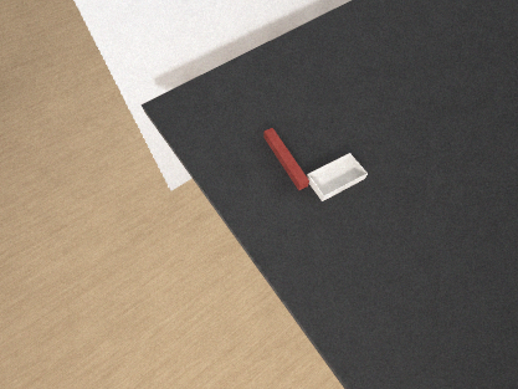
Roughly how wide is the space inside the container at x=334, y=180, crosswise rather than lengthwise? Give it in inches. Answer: 2.1
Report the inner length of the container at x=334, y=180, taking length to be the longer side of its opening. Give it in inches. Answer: 4.0
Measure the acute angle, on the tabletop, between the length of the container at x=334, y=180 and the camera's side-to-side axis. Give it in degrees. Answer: 29
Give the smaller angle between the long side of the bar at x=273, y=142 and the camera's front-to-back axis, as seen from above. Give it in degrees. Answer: 29
